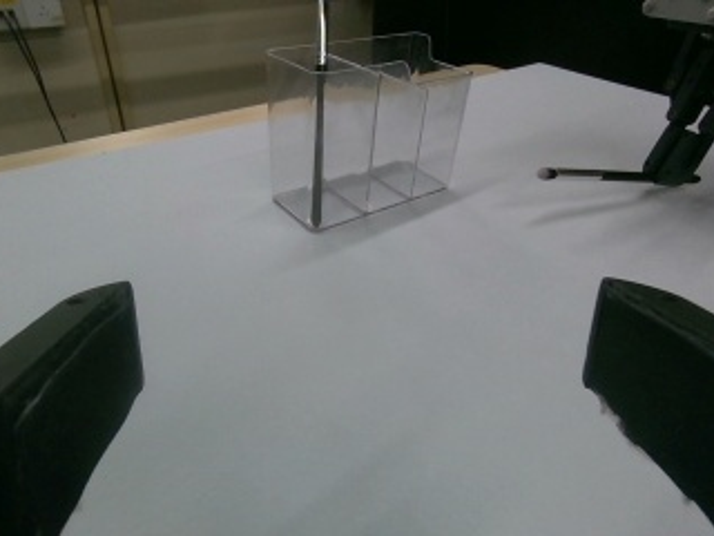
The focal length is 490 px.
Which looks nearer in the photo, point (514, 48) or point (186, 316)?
point (186, 316)

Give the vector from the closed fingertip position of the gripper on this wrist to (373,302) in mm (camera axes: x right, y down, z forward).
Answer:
(9, 11, 150)

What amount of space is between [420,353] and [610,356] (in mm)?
151

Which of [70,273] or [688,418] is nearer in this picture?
[688,418]

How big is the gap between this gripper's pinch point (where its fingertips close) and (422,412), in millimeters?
113

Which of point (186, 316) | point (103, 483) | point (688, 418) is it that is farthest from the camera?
point (186, 316)

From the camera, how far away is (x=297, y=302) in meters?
0.26

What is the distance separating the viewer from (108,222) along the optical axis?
309 mm

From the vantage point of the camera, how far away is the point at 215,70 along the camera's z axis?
151.6 cm

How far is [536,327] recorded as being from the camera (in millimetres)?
259

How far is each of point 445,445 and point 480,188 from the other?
234mm

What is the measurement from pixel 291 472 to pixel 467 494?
2.58 inches

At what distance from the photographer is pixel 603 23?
1.10 metres

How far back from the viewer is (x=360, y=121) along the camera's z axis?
0.937 feet

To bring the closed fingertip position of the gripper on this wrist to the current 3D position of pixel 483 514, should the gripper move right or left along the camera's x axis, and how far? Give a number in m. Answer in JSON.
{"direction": "right", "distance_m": 0.045}

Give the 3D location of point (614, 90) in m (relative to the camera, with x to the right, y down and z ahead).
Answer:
(0.311, -0.215, 0.613)

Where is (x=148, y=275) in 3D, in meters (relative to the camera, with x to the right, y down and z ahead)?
(-0.119, 0.004, 0.267)

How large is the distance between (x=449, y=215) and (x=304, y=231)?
103mm

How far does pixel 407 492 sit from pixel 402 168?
0.699ft

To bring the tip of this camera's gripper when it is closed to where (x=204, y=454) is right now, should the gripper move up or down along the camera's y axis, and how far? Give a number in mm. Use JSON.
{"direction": "down", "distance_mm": 65}

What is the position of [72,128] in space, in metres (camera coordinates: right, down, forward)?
(-0.806, -0.396, 1.302)

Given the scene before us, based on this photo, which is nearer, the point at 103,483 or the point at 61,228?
the point at 103,483

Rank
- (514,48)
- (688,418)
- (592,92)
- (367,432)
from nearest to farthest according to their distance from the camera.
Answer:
(688,418) < (367,432) < (592,92) < (514,48)

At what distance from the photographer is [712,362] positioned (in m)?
0.07

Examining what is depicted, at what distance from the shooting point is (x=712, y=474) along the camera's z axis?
7.1 cm

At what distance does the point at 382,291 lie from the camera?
0.27 metres

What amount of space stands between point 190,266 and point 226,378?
9.0cm
